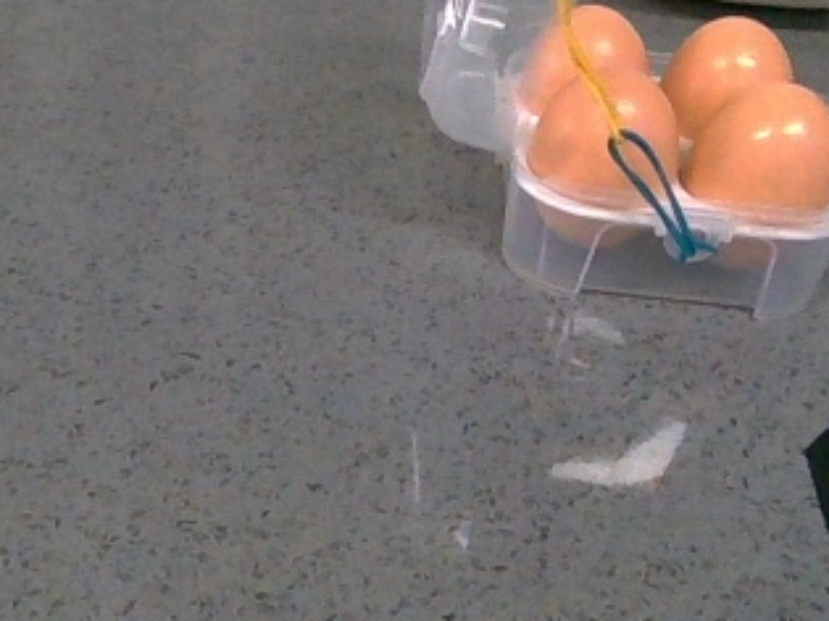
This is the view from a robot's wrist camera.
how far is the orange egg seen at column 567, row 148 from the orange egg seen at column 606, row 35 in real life 5 centimeters
